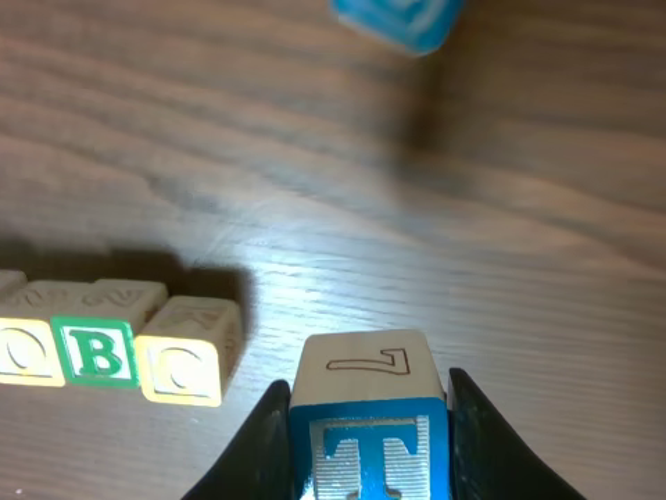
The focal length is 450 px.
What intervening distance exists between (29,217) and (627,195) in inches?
9.10

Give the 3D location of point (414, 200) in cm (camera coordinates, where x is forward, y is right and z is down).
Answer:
(16.7, 3.1, -1.8)

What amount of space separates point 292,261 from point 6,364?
0.379 feet

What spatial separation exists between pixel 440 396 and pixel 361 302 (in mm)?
104

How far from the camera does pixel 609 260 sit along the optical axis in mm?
167

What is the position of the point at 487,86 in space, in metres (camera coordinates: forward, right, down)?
(0.149, 0.053, -0.055)

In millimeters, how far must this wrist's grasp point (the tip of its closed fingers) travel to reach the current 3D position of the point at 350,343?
15

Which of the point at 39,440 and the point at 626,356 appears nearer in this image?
the point at 626,356

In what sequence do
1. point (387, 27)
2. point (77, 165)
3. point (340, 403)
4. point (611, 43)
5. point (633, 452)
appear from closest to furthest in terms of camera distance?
1. point (340, 403)
2. point (387, 27)
3. point (611, 43)
4. point (77, 165)
5. point (633, 452)

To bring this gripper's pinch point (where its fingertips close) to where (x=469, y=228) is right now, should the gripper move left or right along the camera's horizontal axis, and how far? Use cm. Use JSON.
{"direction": "right", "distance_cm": 4.7}

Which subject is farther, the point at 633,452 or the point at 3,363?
the point at 633,452

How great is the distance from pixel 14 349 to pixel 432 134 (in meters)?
0.174

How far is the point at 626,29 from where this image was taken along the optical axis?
0.452ft

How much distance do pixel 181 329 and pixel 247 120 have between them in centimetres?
8.0

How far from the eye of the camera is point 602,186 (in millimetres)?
157

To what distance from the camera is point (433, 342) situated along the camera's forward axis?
189mm

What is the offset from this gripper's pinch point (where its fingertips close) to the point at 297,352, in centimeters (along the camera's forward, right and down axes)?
(10.3, -2.0, 1.0)

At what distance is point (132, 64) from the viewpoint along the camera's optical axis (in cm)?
15.9

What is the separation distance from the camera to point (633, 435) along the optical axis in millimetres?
198

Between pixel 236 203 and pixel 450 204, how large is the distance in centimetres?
8.1

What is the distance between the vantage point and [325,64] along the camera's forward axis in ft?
0.499

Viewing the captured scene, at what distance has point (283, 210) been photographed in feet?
0.570

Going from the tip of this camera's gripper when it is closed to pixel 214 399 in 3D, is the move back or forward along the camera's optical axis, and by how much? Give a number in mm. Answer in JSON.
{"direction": "forward", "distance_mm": 76}

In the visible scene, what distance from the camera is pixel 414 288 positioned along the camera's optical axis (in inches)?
7.12

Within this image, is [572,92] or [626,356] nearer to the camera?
[572,92]

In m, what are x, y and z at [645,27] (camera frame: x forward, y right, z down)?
(0.137, 0.100, -0.071)

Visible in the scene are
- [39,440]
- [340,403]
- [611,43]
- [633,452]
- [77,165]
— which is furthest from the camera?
[39,440]
